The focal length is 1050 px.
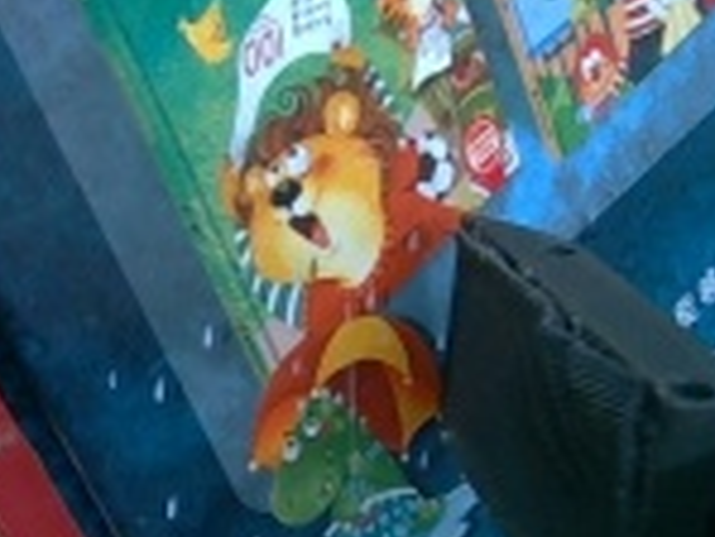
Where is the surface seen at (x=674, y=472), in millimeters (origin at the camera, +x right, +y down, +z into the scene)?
(19, 13, 73)

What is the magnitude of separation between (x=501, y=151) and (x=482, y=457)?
0.099 feet

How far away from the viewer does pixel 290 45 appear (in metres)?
0.09

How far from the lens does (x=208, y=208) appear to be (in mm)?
85

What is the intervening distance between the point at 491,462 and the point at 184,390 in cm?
2.7

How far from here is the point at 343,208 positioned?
0.308ft

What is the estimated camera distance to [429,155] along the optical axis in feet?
0.33

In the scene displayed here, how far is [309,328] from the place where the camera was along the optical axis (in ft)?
0.30

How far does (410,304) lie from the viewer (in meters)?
0.10

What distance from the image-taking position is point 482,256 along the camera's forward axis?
94 millimetres

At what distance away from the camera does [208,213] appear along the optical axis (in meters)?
0.09

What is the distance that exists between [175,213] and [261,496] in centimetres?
2.5

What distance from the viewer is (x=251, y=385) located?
0.289ft

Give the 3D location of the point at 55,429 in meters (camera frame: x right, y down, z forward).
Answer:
(-0.023, 0.012, 0.077)

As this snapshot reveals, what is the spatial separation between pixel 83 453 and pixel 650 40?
3.24 inches

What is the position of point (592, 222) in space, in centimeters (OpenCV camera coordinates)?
(2.4, -0.5, 12.1)

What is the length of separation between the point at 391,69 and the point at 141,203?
28mm

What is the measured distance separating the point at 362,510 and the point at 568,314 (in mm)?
26
